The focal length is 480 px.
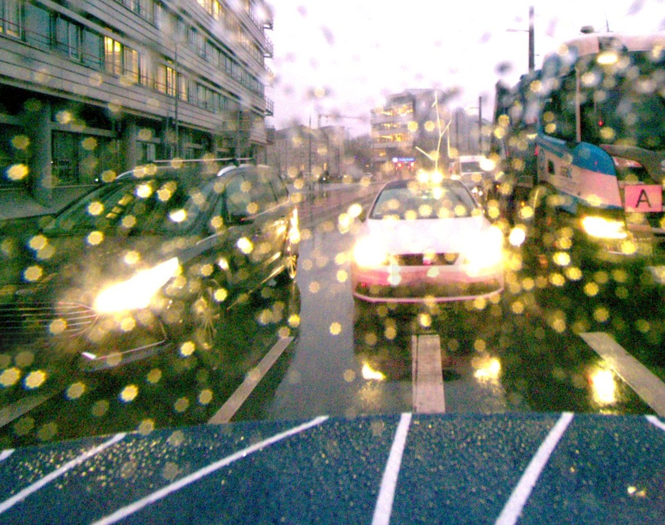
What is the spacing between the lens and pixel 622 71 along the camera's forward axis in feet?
14.1

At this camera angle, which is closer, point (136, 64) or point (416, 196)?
point (416, 196)

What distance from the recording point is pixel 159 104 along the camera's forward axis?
24789 mm

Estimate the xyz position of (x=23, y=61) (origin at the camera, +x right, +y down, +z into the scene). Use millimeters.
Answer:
(-9562, -6402, 15827)

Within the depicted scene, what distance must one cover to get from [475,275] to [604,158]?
1872mm

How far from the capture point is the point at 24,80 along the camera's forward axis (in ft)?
52.4

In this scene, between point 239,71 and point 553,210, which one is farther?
point 239,71

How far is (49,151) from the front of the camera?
1815 centimetres

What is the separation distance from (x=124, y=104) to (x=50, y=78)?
478 centimetres

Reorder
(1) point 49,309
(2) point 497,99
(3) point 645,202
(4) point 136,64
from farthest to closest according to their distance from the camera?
(4) point 136,64
(2) point 497,99
(3) point 645,202
(1) point 49,309

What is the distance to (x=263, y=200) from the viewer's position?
6.66m

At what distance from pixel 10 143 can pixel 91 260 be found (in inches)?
660

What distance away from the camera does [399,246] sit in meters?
5.33

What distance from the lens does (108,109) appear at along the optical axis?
20.7 meters

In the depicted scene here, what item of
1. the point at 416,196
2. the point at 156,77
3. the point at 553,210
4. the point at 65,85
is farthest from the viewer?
the point at 156,77

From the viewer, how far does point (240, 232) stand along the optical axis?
4993 mm

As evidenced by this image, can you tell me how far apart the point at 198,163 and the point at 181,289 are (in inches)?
1306

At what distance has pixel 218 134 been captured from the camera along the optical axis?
35.1 metres

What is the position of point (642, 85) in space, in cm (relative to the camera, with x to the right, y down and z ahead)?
(432, -241, 577)

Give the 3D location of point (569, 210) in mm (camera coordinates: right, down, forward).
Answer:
(2760, -580, 5177)

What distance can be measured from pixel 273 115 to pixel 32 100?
36.7 meters

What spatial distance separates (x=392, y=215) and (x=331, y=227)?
6.76 metres

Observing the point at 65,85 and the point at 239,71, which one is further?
the point at 239,71
